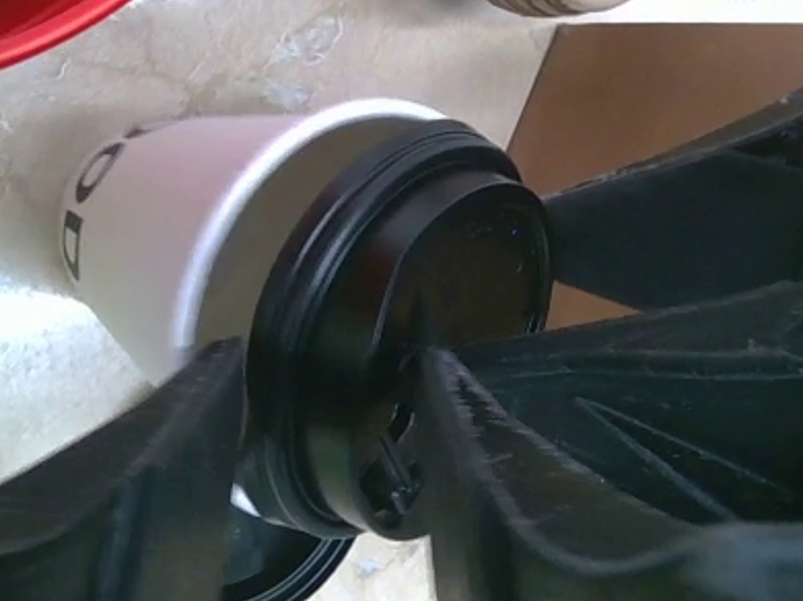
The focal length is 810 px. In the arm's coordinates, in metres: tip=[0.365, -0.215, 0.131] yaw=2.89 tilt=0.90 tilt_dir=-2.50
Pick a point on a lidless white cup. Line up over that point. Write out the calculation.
Lidless white cup: pixel (180, 215)
Where the gripper would land: (329, 359)
Offset right in the picture ≈ -0.012 m
Offset up in the picture ≈ 0.024 m
Picture right, in the arm's axes = (cos(yaw), sin(yaw)) = (cos(2.89), sin(2.89)) = (-0.969, 0.249)
Picture up, in the arm's axes = (-sin(yaw), cos(yaw)) = (-0.249, -0.969)
Move = offset right * picture right + offset up * picture up = -0.012 * (-0.969, 0.249) + 0.024 * (-0.249, -0.969) = (0.006, -0.026) m
New position = tip + move = (0.365, -0.215) + (0.006, -0.026) = (0.371, -0.241) m
Length of the move = sqrt(0.006^2 + (-0.026)^2) = 0.027 m
Already lined up (within 0.02 m)? 0.027 >= 0.02, so no
